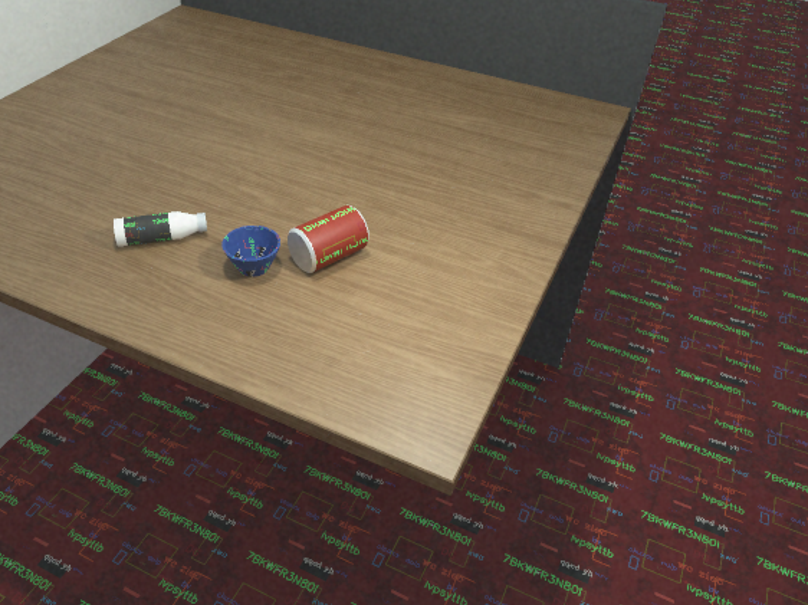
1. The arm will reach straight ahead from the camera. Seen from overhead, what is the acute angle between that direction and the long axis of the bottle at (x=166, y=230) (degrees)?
~71°
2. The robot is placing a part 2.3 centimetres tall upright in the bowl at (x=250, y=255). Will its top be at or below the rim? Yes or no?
yes
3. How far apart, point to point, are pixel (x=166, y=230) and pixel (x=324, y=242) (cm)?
~26.3 centimetres
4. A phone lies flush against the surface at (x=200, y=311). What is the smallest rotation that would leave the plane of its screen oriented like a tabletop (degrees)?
~0°
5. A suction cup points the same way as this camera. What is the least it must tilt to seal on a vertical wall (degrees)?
~42°
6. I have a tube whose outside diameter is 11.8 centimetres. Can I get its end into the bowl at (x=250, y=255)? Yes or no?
no
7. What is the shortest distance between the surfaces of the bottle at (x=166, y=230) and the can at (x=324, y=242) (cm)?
~14.3 centimetres
